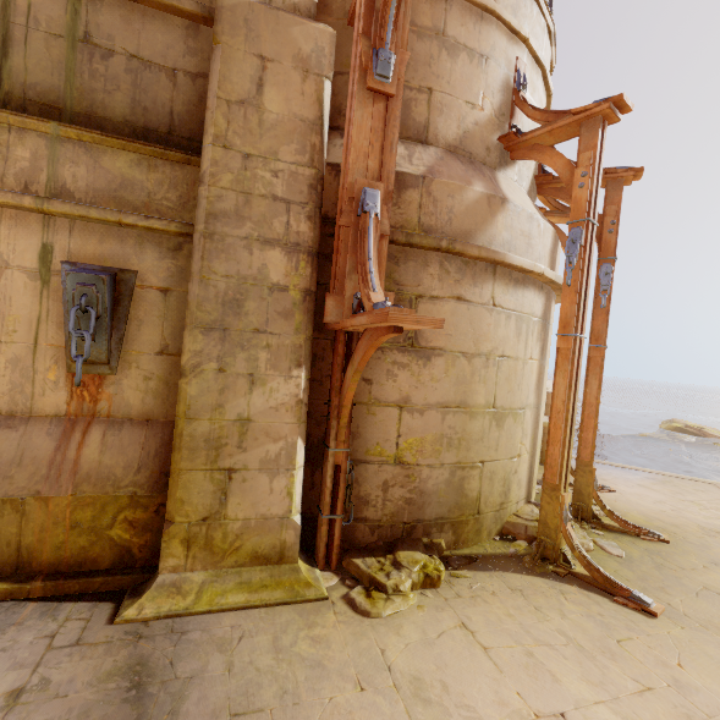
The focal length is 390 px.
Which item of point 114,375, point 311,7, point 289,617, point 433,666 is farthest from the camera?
point 311,7

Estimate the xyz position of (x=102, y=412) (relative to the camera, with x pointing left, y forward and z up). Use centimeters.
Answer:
(232, 359, -48)

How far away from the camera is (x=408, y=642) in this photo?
290 centimetres

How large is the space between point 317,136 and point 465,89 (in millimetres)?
2096

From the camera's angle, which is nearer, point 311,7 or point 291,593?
point 291,593

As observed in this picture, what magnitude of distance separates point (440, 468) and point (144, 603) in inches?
113

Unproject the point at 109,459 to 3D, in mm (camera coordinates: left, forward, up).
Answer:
(2154, 3424, -854)

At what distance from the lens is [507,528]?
4788 mm

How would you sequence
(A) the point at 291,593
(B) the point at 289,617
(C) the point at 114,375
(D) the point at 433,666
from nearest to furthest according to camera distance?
(D) the point at 433,666 < (B) the point at 289,617 < (A) the point at 291,593 < (C) the point at 114,375

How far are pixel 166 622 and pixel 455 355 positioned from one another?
3.43m

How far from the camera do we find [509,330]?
459cm

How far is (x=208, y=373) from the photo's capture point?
3.35m

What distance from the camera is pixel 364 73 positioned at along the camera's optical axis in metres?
3.37

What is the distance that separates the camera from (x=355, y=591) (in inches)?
134

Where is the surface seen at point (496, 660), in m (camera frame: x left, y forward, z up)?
(-0.99, 2.79, -2.17)

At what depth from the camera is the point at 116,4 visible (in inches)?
143

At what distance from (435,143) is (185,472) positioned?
14.1 feet

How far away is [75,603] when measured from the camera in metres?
3.04

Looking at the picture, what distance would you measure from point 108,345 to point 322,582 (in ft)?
9.23

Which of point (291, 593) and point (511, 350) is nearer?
point (291, 593)

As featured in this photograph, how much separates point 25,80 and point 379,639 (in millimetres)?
5479

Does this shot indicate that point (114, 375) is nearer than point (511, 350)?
Yes

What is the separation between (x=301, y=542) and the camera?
13.3 feet
